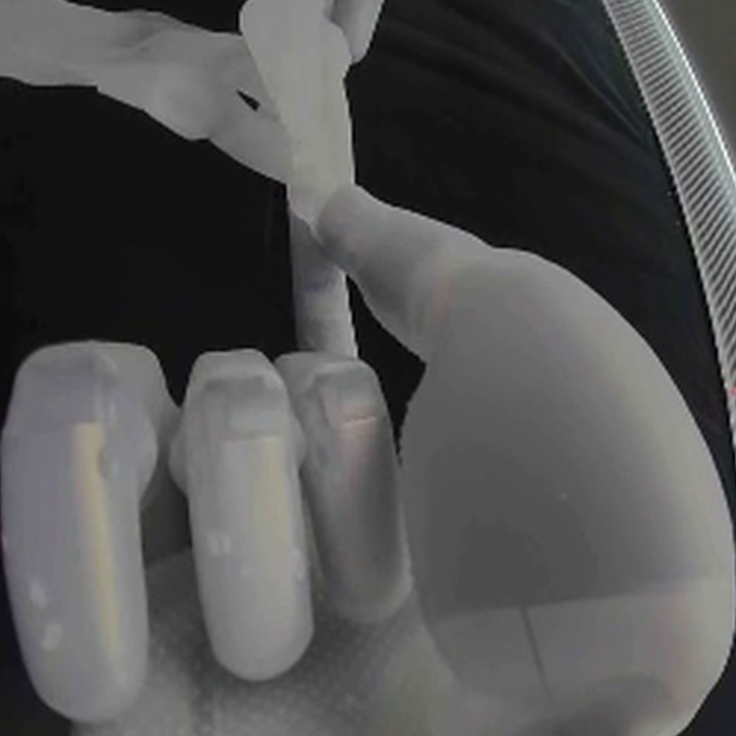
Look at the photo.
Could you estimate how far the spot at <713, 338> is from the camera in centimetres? approximately 92 cm
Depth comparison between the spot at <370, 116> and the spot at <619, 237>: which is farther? the spot at <619, 237>
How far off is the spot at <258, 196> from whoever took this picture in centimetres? approximately 58 cm
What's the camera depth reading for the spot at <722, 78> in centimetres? approximately 84 cm
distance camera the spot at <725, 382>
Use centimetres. approximately 86 cm
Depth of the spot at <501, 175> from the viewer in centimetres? approximately 75 cm
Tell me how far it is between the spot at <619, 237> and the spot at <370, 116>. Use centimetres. approximately 67 cm
